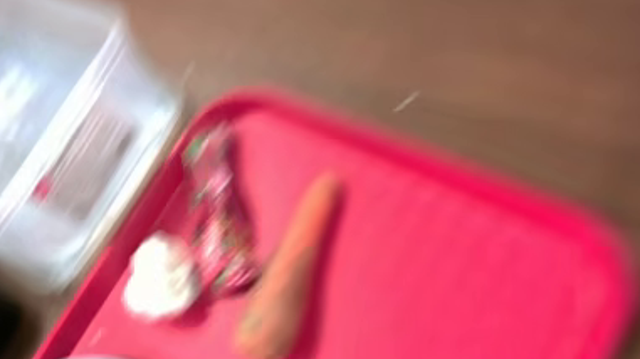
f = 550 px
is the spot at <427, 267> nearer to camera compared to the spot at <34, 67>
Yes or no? Yes
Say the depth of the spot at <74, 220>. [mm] 357
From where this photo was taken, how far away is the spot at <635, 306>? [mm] 302
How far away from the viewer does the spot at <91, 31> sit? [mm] 364
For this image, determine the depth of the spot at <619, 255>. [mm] 302
